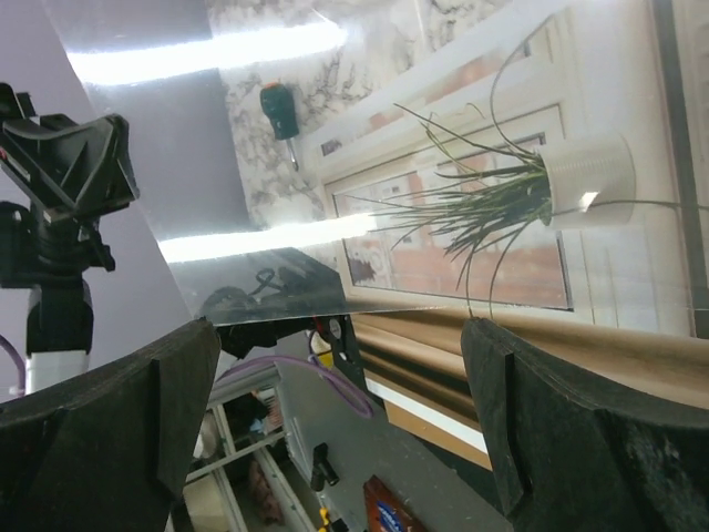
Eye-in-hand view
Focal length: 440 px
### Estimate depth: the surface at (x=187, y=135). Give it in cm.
It's roughly 32.1 centimeters from the lens.

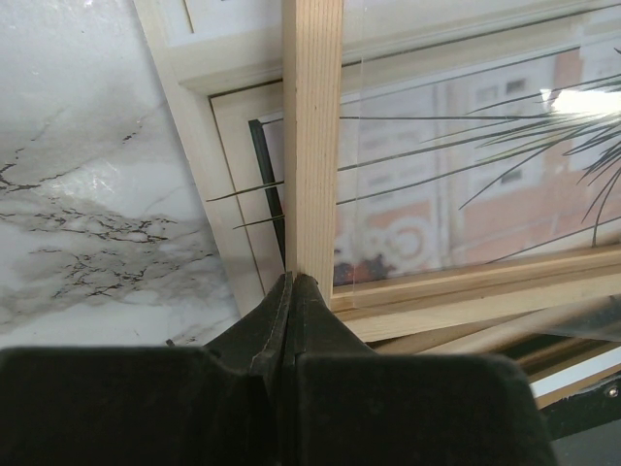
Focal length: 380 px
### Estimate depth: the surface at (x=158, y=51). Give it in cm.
It's roughly 12.7 centimeters from the lens.

